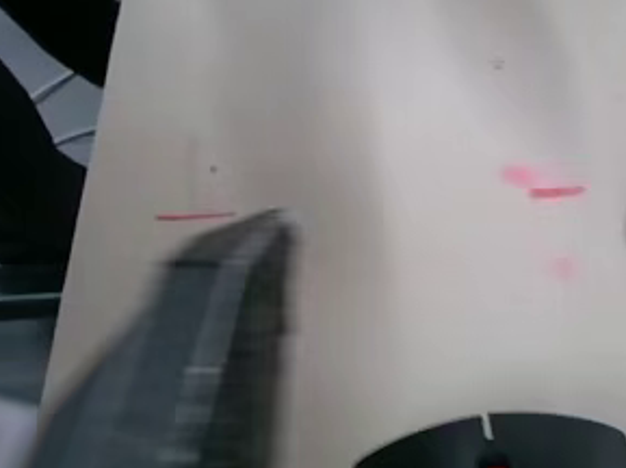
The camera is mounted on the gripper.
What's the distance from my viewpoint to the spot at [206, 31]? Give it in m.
~0.272 metres
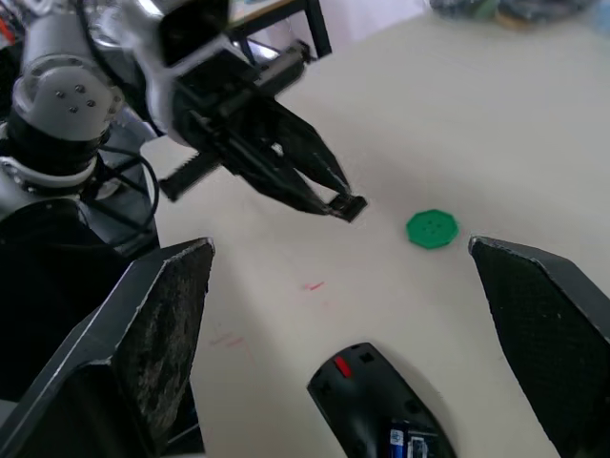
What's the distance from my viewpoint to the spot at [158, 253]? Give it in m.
~0.078 metres
